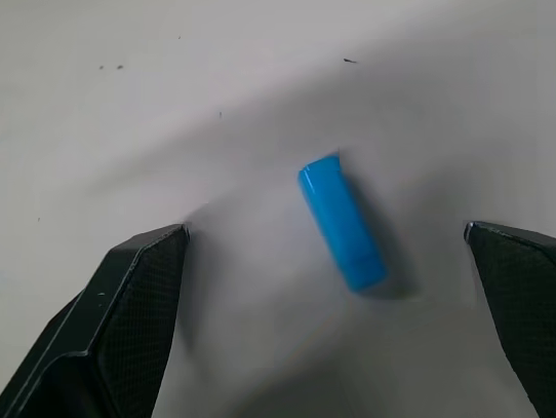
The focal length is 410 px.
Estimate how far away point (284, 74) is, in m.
0.120
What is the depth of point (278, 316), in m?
0.099
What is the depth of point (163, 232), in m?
0.093
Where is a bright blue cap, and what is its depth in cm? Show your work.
Pixel: (352, 245)
Edges: (315, 161), (368, 287)
Span in the image = √((368 − 315)² + (287 − 161)²) = 137 px
True span ≈ 3.5 cm
Depth = focal length × true span ÷ span in the image = 410 × 3.5 ÷ 137 = 10.5 cm
